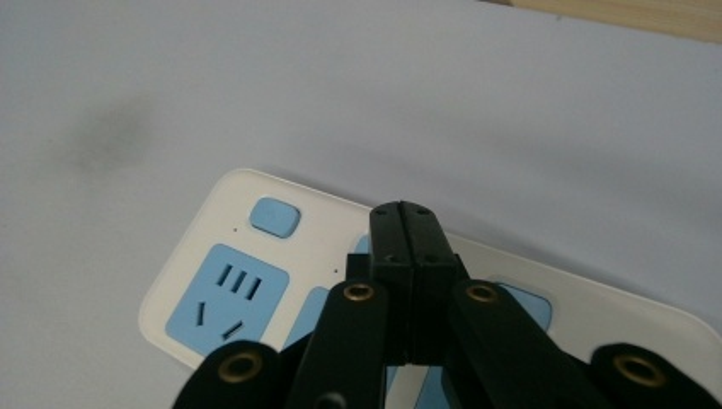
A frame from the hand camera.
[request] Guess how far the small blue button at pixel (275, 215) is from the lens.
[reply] 13.3 cm
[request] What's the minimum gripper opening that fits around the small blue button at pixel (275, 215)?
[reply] 1.2 cm
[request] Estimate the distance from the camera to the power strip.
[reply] 12.6 cm
